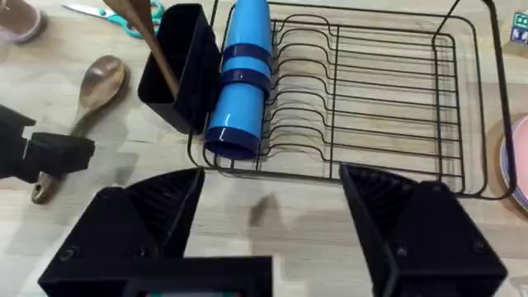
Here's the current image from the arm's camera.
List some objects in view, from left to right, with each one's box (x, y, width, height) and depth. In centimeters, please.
pink plate: [0, 4, 46, 39], 54.2 cm
wooden spoon: [31, 55, 95, 149], 50.4 cm
teal scissors: [63, 0, 101, 38], 54.5 cm
black utensil holder: [138, 3, 82, 131], 44.9 cm
black wire dish rack: [187, 0, 329, 200], 49.1 cm
blue cup: [205, 0, 66, 160], 38.3 cm

